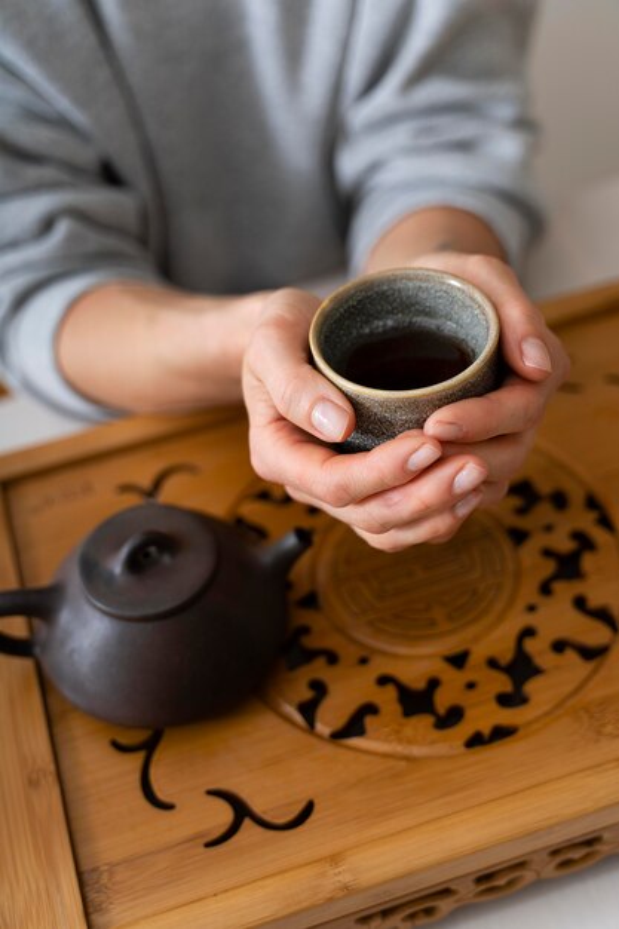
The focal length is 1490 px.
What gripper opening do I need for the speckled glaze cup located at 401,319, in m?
0.07
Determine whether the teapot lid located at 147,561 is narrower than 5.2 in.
yes
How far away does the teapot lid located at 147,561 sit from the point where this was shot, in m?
0.65
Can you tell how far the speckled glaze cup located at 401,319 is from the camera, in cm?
62
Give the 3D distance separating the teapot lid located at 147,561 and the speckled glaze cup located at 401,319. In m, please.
0.15
